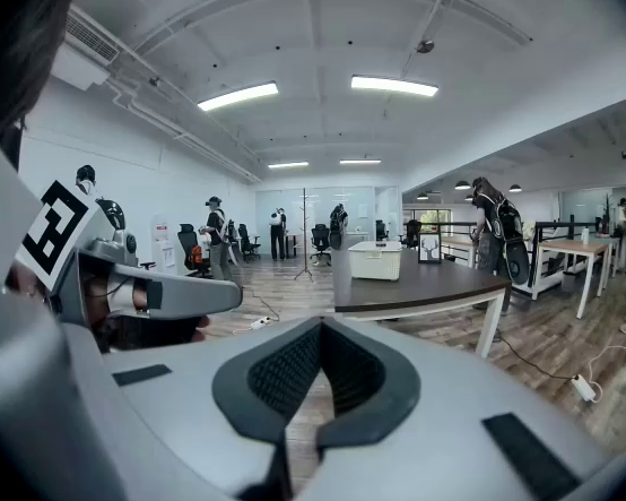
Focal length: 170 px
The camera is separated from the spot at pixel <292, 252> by 17.6 feet.
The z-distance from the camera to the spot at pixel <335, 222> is 14.0 feet.
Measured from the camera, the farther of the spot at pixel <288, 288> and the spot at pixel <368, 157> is the spot at pixel <368, 157>.
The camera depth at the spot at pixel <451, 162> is 8.9 feet.
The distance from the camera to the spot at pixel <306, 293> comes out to 8.6 feet.
